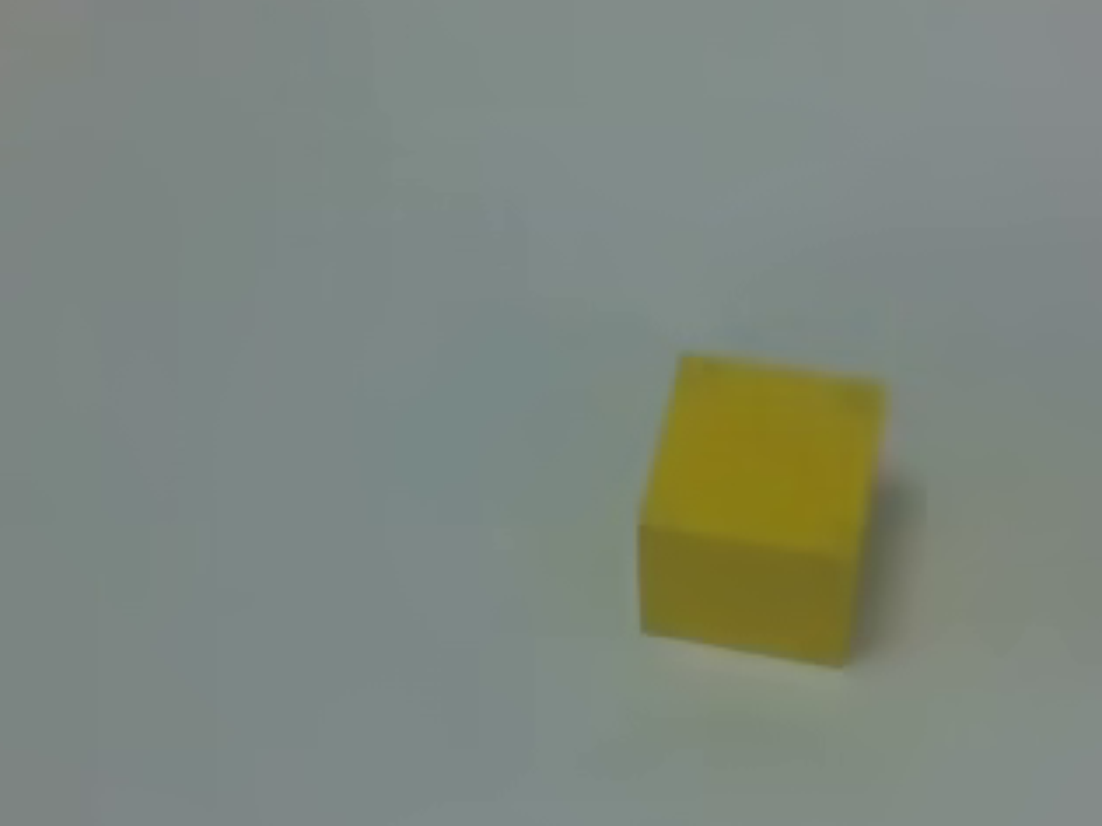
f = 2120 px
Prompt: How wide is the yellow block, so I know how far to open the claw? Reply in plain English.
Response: About 4.0 centimeters.

